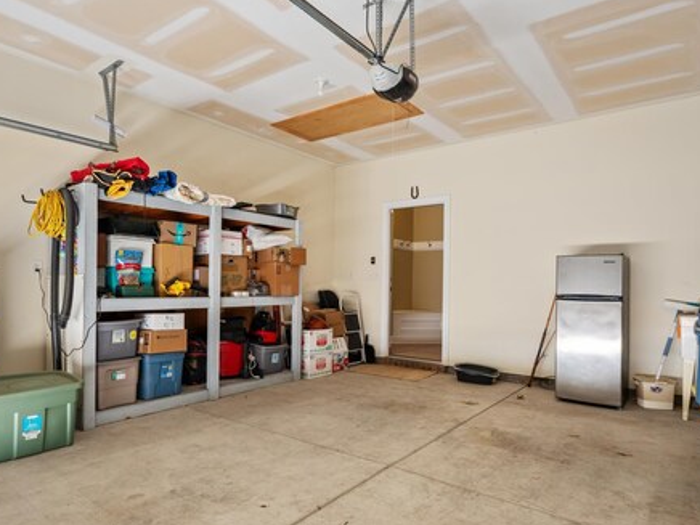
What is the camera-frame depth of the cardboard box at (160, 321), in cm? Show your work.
Opposite edges: (141, 322), (185, 321)
True size across the view ≈ 39.7 cm
Apparent size = √((185 − 141)² + (322 − 321)²) = 44 px
Focal length ≈ 450 px
Distance = focal length × true size / apparent size = 450 × 39.7 / 44 = 406.0 cm
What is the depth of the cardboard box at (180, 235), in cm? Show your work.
Opposite edges: (157, 230), (197, 235)
True size across the view ≈ 38.7 cm
Apparent size = √((197 − 157)² + (235 − 230)²) = 40 px
Distance = focal length × true size / apparent size = 450 × 38.7 / 40 = 435.4 cm
